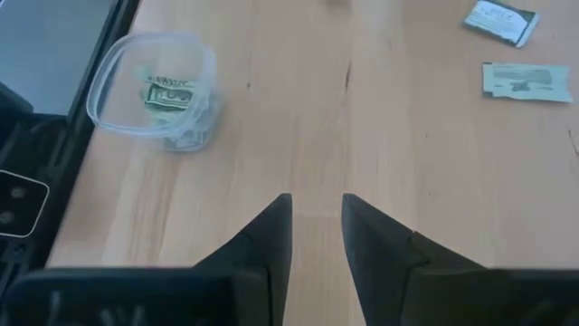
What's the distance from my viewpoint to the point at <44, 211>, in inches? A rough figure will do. The depth is 9in.
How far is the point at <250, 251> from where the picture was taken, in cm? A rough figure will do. Approximately 6cm.
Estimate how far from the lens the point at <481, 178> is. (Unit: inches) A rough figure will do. About 8in.
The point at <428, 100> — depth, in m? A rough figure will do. That's 0.24m.
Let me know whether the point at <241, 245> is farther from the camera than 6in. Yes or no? No.
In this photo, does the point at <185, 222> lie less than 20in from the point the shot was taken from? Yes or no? Yes.
